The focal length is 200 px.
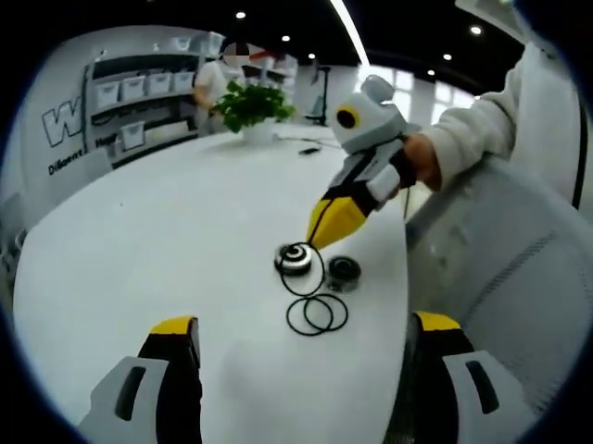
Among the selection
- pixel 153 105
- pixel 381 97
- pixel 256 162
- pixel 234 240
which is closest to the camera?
pixel 381 97

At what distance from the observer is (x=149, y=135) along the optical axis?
1583 millimetres

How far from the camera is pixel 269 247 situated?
25.5 cm

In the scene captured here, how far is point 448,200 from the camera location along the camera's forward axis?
258mm

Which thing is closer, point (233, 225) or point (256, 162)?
point (233, 225)

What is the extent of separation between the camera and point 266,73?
2772 millimetres

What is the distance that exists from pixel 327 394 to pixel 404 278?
0.543 ft

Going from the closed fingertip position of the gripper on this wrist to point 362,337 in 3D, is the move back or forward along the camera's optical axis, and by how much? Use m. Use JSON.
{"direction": "forward", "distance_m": 0.041}

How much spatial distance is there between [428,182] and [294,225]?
0.702 ft

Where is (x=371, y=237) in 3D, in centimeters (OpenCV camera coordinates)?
(10.6, 1.5, 28.7)

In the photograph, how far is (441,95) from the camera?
9.623 ft

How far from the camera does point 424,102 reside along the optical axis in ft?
10.440

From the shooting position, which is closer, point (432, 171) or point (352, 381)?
point (352, 381)

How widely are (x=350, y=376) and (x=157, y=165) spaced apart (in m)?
0.839

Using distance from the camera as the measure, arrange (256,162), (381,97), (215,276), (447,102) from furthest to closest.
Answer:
(447,102) → (256,162) → (215,276) → (381,97)

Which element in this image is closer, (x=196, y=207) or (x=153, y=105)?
(x=196, y=207)

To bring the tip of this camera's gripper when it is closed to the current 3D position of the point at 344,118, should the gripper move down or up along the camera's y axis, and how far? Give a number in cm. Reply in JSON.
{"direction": "up", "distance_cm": 17.6}

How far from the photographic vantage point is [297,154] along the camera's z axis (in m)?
0.672

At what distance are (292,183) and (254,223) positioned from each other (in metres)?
0.179

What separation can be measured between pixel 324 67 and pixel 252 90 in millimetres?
1597

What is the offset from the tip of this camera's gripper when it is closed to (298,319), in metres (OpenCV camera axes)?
(-0.006, 0.029, 0.056)

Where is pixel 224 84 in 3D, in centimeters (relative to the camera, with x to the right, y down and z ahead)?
(-60.2, -111.3, 114.9)

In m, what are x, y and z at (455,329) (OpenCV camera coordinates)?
(0.076, 0.051, 0.065)

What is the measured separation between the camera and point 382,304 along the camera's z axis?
18.7cm

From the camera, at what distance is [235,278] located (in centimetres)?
20.5

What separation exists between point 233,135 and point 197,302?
3.814ft

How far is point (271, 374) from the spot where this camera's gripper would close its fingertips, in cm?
6.7
